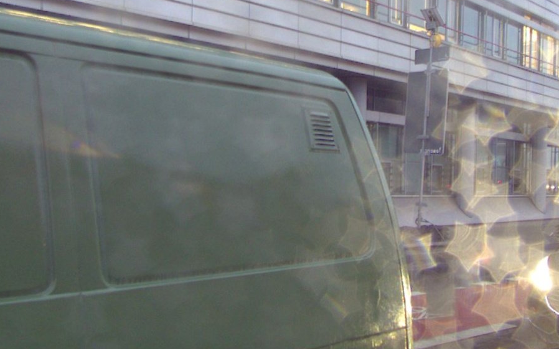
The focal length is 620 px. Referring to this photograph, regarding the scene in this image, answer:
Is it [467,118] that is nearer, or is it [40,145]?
[40,145]

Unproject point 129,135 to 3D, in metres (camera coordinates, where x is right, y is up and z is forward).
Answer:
(-0.34, 0.08, 1.41)

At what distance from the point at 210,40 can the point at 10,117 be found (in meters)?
0.72

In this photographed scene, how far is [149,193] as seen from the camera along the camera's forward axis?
1.51m

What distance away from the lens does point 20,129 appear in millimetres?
1411

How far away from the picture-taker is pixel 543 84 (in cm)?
2380

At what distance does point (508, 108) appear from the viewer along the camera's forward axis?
24.3 metres

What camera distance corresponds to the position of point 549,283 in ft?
18.0

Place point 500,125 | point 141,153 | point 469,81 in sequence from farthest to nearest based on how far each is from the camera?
point 500,125 > point 469,81 > point 141,153

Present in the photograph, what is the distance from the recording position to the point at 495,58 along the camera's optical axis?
21.2 metres

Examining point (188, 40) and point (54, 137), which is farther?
point (188, 40)

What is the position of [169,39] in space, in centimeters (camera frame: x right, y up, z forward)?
(-29, 34, 163)

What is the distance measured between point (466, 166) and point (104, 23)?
2076 centimetres

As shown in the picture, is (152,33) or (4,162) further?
(152,33)

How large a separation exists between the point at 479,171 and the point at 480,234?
21.4 ft

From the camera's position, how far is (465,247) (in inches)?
597

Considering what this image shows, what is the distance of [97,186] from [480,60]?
67.6 feet

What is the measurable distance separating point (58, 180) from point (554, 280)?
203 inches

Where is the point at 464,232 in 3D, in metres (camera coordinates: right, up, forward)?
(5.65, -1.70, 18.79)

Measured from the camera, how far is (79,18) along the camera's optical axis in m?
1.57

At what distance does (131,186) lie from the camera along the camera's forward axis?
1501mm

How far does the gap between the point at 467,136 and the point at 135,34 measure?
2078cm

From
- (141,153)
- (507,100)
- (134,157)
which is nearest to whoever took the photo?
(141,153)
